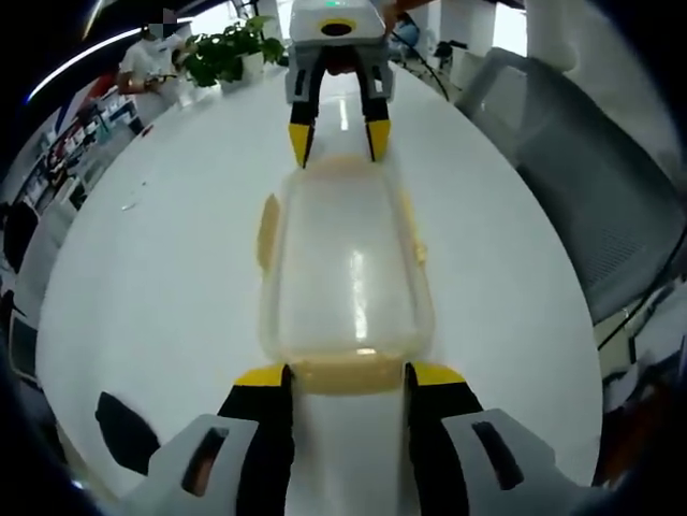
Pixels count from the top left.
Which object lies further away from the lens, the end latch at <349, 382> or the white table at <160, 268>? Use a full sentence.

Given the end latch at <349, 382> and the white table at <160, 268>, the farther one from the lens is the white table.

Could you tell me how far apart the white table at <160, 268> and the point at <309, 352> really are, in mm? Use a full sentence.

The segment joining the white table at <160, 268> and the point at <309, 352> has a length of 179 millimetres.

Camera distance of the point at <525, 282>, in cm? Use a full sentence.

The camera sees the point at <525, 282> at a depth of 14.6 centimetres.

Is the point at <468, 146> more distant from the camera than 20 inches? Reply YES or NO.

NO

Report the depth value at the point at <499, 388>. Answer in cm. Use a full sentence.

From the viewpoint of this photo, the point at <499, 388> is 10.8 centimetres away.

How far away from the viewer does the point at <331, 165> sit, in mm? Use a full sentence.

Seen from the camera, the point at <331, 165> lies at a depth of 227 millimetres.

